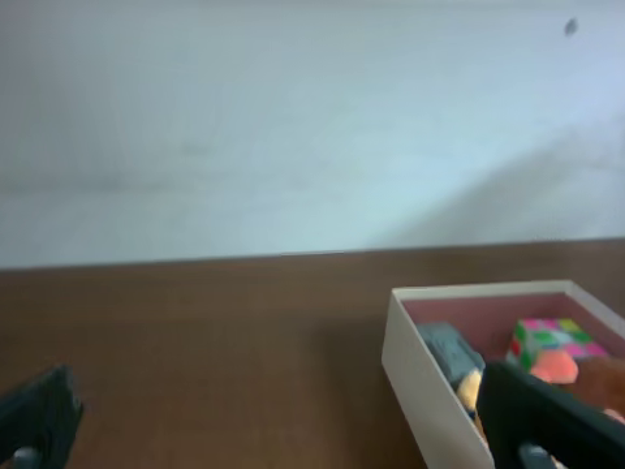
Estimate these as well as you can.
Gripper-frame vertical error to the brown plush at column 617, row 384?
16.4 centimeters down
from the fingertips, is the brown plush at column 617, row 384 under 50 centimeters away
yes
